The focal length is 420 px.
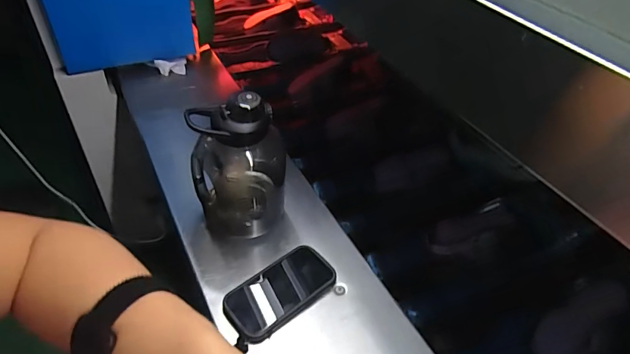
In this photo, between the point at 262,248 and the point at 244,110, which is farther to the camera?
the point at 262,248

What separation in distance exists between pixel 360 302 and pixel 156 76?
2.458ft

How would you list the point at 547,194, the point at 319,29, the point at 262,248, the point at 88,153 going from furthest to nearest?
the point at 319,29 → the point at 88,153 → the point at 547,194 → the point at 262,248

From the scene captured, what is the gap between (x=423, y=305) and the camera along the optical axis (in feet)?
2.213

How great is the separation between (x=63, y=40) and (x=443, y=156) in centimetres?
132.2

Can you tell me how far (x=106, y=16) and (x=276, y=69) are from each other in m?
0.597

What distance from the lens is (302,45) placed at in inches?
49.35

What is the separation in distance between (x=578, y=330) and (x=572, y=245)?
20.8 cm

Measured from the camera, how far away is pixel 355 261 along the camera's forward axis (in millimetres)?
662

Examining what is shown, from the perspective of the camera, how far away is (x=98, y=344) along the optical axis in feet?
0.799

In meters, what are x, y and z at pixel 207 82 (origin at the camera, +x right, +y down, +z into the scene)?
(-0.258, -0.227, 1.019)

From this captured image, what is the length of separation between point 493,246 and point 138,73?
86.6 centimetres

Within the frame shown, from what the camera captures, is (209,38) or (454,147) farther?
(209,38)

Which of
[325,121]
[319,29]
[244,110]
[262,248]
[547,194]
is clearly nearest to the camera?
[244,110]

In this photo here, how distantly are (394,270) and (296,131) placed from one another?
42.0 centimetres

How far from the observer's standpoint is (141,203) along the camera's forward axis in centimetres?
121.7

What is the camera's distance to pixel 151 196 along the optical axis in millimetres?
1211

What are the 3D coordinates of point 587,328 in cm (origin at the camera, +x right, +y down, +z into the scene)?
(38.6, 21.5, 60.0)

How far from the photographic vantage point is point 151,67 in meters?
1.027

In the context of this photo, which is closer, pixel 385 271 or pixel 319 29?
pixel 385 271

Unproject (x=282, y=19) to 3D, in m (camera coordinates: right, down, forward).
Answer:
(-0.106, -0.506, 1.357)

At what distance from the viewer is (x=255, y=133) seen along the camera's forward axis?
55.3cm

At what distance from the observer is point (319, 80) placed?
3.569ft
